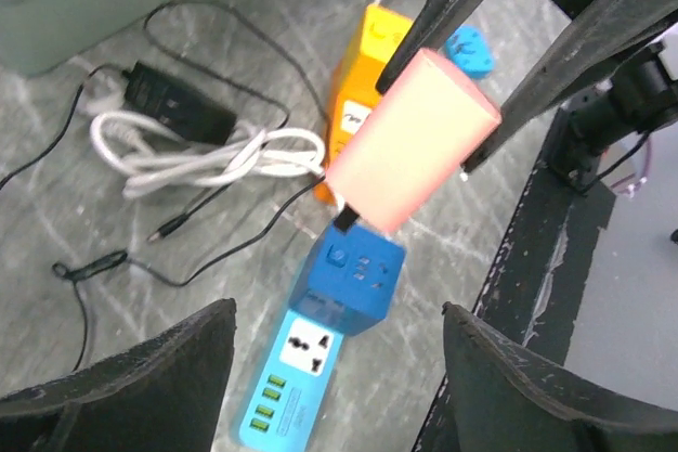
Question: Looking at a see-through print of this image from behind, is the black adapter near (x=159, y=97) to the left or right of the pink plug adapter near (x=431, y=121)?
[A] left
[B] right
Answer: [B]

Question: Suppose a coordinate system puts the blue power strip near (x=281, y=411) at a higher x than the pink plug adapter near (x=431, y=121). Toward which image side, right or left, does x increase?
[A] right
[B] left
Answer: [B]

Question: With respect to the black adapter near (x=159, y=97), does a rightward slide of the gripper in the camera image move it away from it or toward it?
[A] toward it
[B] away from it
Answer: [B]

